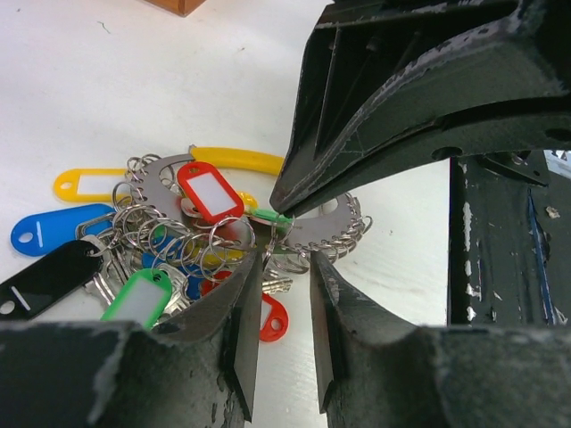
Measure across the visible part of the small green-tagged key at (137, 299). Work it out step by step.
True size ≈ 2.2 cm
Edge pixels: (122, 288), (160, 316)
Size in the image = √((160 - 122)² + (316 - 288)²) = 47 px
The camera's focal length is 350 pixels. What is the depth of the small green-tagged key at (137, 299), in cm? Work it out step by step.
Distance = focal length × true size / size in the image = 350 × 2.2 / 47 = 16.4 cm
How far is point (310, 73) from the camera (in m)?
0.15
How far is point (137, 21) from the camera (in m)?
0.29
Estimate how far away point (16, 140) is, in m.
0.20
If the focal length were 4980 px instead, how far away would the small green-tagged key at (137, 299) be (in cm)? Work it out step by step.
Distance = focal length × true size / size in the image = 4980 × 2.2 / 47 = 233.1 cm
